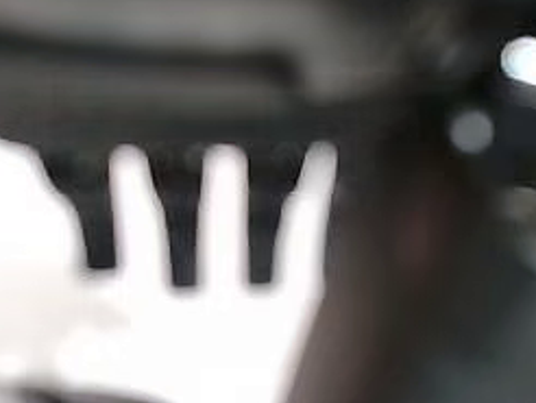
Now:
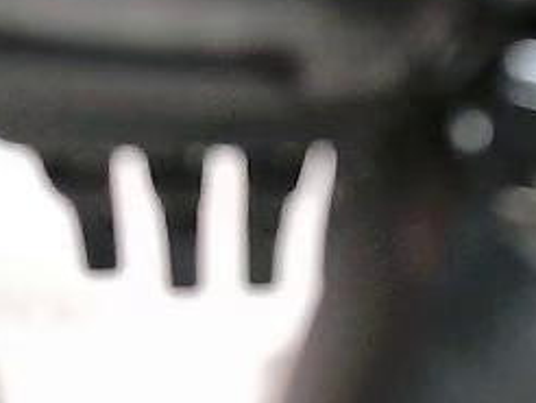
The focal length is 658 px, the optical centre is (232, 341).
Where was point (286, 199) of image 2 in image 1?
on the gripper
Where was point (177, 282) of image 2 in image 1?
on the gripper
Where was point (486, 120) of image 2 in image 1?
on the gripper
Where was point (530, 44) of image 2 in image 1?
on the gripper
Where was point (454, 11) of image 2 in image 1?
on the gripper
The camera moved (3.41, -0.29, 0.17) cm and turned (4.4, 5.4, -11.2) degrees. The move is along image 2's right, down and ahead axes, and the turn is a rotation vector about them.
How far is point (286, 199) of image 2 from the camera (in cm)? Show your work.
Match in image 1: it moves with the camera, so can't triangulate
Estimated depth ~ 13.3 cm
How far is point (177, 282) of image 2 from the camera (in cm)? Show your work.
Match in image 1: it moves with the camera, so can't triangulate
Estimated depth ~ 17.7 cm
